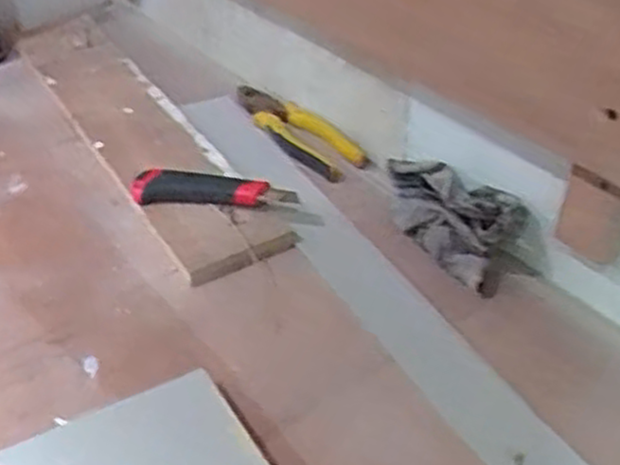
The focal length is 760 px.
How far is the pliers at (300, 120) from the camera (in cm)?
85.4
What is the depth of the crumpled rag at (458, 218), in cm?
70.9
